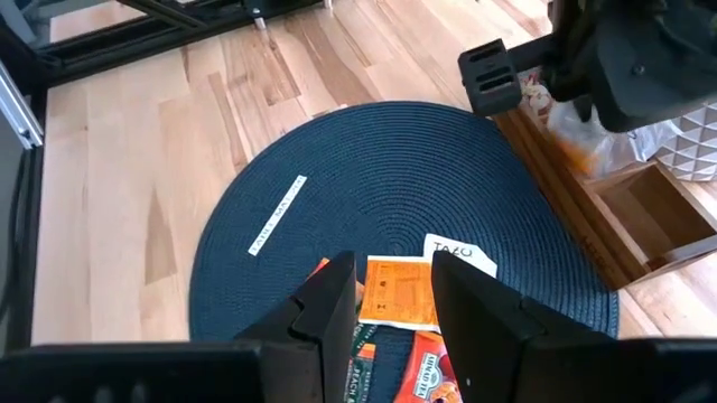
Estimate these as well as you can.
quick check: the wooden tray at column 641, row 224 left or right of the tool tip Right for the wooden tray.
Please estimate how far the wooden tray lies ahead of the gripper tips along its pointing axis. I'd say 0.195 m.
